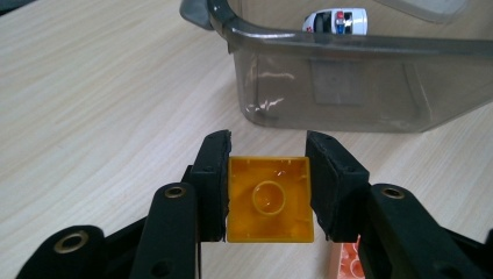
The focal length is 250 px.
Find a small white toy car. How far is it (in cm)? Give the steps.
Pixel: (340, 20)
Edge pixels: (305, 21), (366, 21)
Size in the image = 366 - 305 = 61 px
Actual size: about 6.0 cm
Distance = focal length * actual size / size in the image = 250 * 6.0 / 61 = 24.6 cm
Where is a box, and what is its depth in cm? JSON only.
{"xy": [394, 79], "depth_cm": 15.6}
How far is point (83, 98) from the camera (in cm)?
25.7
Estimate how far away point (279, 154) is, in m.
0.238
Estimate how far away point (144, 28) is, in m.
0.299
